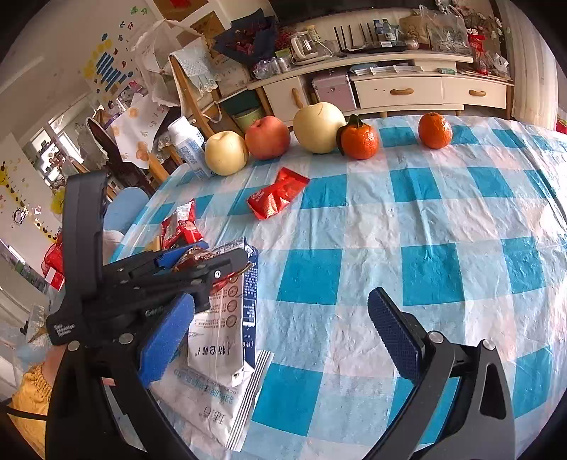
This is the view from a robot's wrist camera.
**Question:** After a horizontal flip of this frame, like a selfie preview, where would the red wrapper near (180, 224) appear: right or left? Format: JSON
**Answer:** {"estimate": "right"}

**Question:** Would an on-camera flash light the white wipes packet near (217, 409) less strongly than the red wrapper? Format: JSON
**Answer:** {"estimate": "no"}

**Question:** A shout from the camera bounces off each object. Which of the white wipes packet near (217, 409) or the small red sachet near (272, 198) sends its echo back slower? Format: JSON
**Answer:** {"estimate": "the small red sachet"}

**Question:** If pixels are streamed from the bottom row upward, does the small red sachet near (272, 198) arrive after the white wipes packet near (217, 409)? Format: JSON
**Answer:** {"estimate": "yes"}

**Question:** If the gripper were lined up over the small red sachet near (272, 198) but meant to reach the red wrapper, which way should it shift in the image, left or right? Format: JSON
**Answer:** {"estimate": "left"}

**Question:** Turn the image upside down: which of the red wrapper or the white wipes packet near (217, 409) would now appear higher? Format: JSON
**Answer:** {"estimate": "the white wipes packet"}

